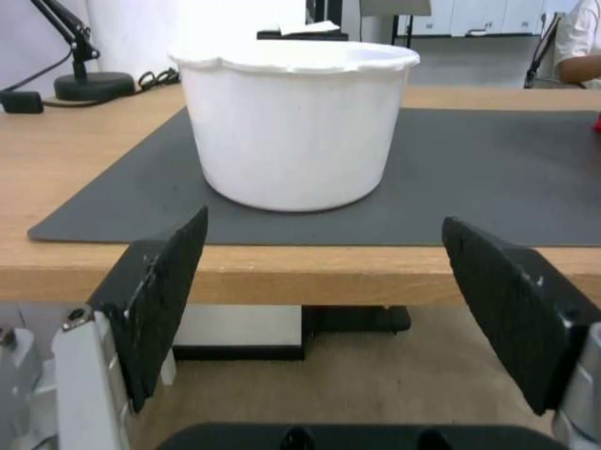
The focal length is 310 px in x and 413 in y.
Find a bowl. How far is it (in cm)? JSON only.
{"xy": [294, 125], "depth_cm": 23.0}
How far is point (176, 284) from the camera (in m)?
0.100
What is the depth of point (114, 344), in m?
0.075
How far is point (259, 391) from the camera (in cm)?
104.9
